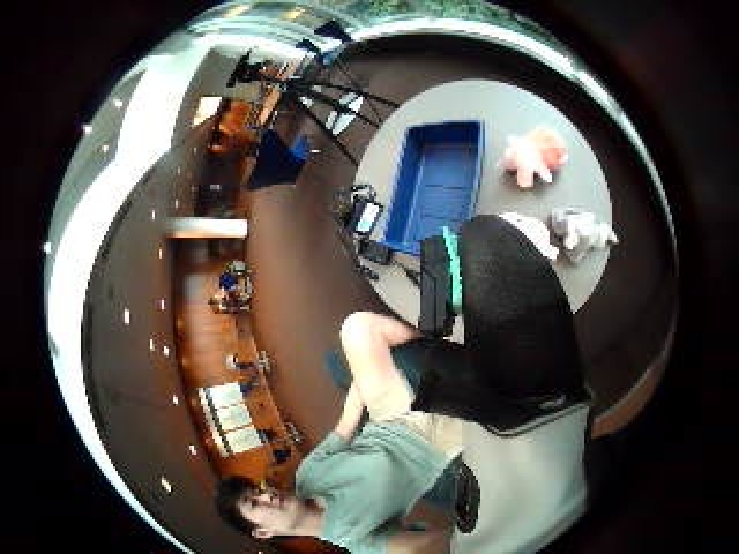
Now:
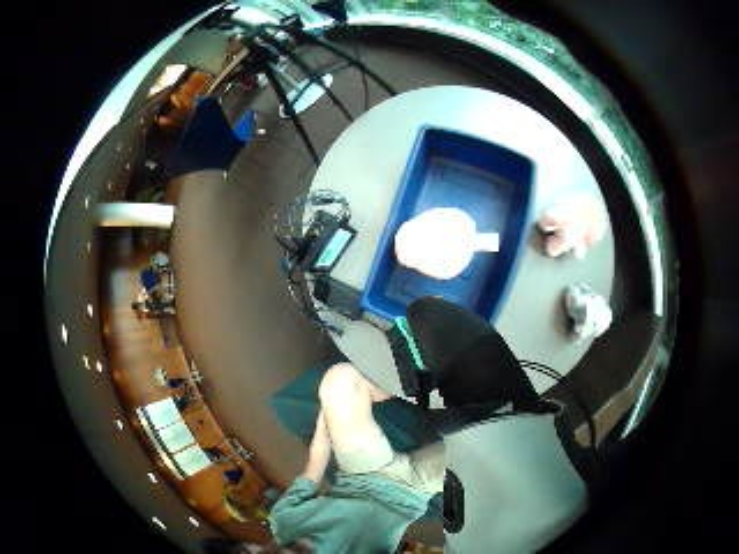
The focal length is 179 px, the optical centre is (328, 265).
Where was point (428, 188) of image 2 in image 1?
[423, 168]
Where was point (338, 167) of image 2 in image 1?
[370, 166]
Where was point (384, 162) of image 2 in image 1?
[397, 155]
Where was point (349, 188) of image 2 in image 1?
[377, 177]
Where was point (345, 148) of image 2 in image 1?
[372, 151]
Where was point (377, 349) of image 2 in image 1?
[402, 291]
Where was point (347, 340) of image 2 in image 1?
[381, 287]
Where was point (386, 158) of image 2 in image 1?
[399, 151]
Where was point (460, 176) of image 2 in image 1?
[448, 150]
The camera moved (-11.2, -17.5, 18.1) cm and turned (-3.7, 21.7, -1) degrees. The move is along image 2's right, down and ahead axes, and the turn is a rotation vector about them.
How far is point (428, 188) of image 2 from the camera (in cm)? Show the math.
Match in image 1: (423, 168)
Lens distortion: too large to triangulate
Depth ≈ 37.6 cm
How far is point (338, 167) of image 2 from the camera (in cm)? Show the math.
Match in image 1: (370, 166)
Lens distortion: too large to triangulate
Depth ≈ 50.5 cm
